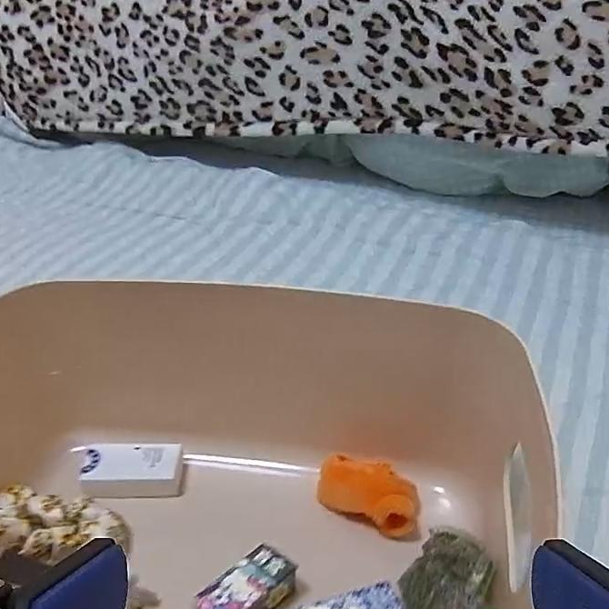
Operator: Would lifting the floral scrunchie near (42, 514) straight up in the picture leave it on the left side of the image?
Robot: Yes
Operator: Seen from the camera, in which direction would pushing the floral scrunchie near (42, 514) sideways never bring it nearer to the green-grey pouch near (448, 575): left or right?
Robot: Left
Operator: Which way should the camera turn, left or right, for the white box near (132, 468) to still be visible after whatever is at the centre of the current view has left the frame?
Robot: Left
